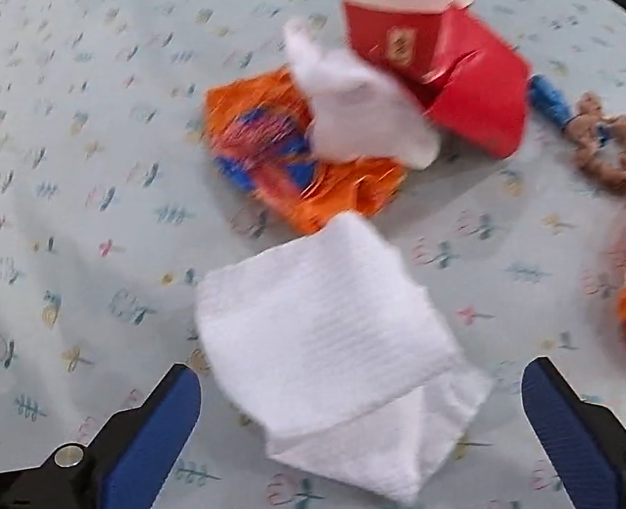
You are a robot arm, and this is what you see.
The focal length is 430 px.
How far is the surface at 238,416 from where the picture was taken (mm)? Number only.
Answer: 183
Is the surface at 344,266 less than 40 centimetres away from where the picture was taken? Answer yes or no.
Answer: yes
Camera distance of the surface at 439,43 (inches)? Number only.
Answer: 6.6
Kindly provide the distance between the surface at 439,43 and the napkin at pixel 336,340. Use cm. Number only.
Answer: 13.3
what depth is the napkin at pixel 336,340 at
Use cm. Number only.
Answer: 15.5
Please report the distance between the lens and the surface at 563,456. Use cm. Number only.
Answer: 8.0
